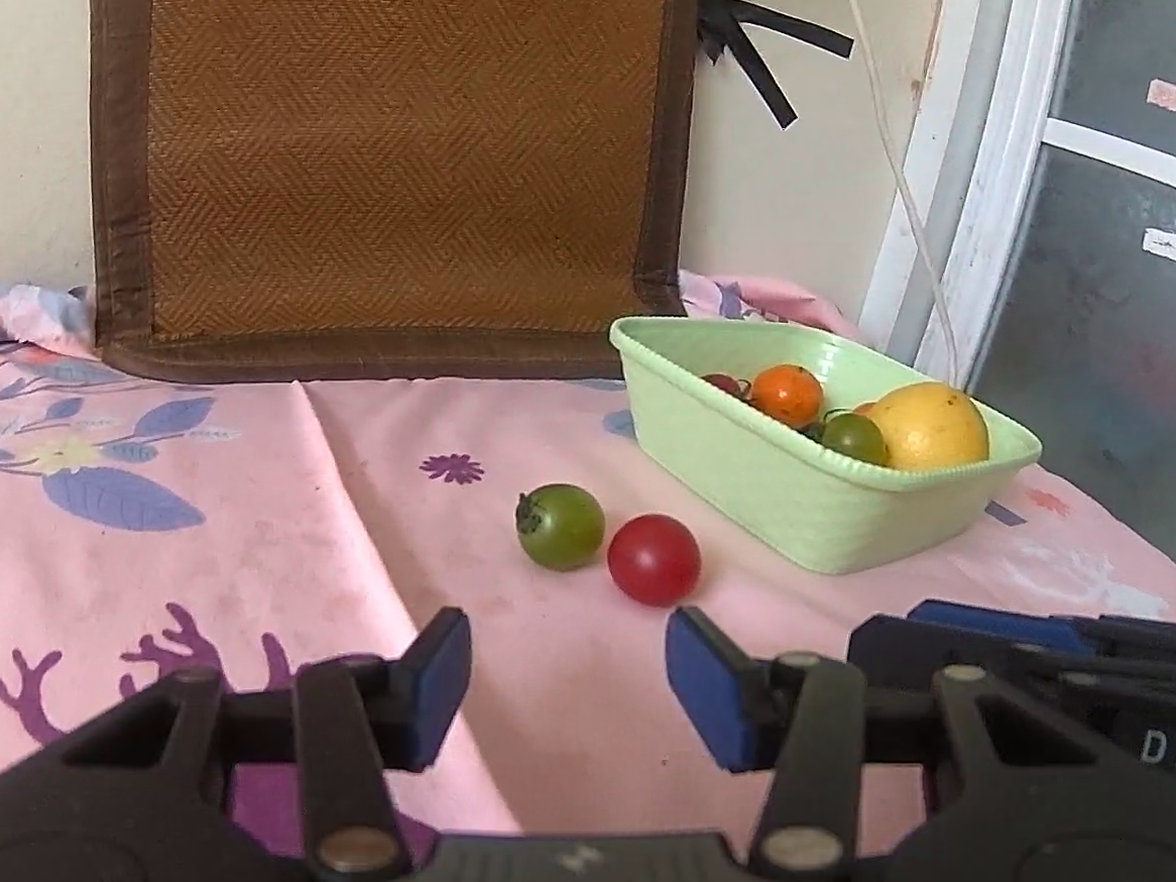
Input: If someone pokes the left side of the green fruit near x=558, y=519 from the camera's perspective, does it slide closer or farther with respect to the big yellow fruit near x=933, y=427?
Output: closer
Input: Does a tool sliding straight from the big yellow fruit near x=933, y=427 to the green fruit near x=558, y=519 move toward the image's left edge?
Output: yes
